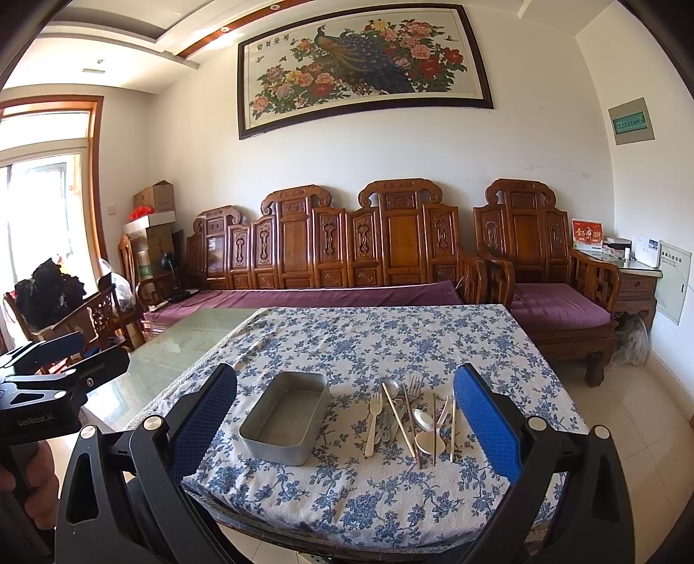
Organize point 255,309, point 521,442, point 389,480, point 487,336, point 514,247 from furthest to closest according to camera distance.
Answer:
point 514,247 → point 255,309 → point 487,336 → point 389,480 → point 521,442

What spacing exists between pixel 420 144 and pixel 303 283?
119.7cm

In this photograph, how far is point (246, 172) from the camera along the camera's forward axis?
5.844ft

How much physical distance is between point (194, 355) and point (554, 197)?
2095 mm

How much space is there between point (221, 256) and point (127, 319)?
0.92m

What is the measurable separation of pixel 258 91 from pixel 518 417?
7.429 feet

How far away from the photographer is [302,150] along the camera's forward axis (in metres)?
1.64

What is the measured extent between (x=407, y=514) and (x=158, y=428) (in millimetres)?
368

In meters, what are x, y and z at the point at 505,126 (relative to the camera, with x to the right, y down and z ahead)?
(1.048, -1.086, 1.264)

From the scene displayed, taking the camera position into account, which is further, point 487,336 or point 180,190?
point 180,190

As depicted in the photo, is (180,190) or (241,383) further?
(180,190)

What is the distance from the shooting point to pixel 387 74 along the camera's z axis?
1317 millimetres

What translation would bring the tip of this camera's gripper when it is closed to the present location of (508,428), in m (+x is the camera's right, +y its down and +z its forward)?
(0.052, 0.008, -0.062)

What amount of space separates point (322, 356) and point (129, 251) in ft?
6.34

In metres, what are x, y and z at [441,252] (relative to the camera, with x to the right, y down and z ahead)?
(0.579, -0.246, 1.530)

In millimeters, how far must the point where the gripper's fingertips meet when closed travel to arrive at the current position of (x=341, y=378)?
515

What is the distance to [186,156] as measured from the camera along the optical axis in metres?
1.85

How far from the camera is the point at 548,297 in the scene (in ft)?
3.60

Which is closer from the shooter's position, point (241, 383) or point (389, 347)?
point (241, 383)

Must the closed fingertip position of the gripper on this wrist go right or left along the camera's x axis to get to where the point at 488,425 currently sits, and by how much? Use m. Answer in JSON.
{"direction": "right", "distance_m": 0.052}

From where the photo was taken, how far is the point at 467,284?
1.24 metres

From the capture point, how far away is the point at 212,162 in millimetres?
1816

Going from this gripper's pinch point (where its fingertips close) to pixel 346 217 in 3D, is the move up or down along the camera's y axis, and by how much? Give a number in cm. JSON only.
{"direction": "up", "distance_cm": 52.0}

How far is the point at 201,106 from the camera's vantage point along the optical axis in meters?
1.67

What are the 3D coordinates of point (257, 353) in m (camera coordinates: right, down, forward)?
(-0.261, 0.181, 0.756)

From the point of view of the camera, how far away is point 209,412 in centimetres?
8.7

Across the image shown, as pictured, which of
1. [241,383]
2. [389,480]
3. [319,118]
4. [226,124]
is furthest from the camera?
[226,124]
